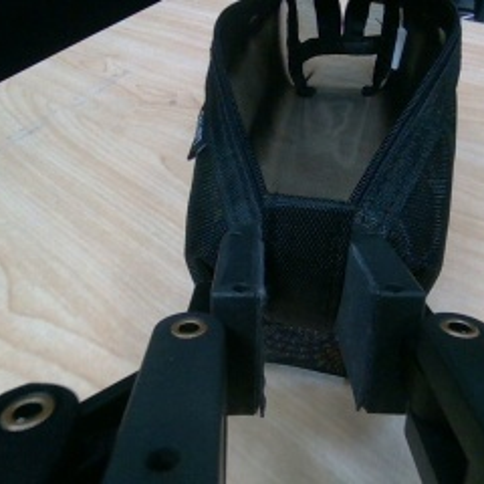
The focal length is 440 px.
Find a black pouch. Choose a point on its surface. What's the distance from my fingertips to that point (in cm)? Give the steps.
Where the fingertips would meet: at (290, 267), depth ≈ 11.2 cm
Black pouch: at (323, 150), depth ≈ 22.6 cm
Forward = object depth − fingertip depth = 22.6 − 11.2 = 11.4 cm
Right of the fingertips ≈ 2.6 cm
Down from the fingertips ≈ -5.4 cm
Total distance = √(forward² + right² + down²) = √(11.4² + 2.6² + (-5.4)²) = 12.9 cm
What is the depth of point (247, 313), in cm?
7.4
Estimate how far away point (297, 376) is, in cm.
15.6
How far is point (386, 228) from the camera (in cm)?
9.4
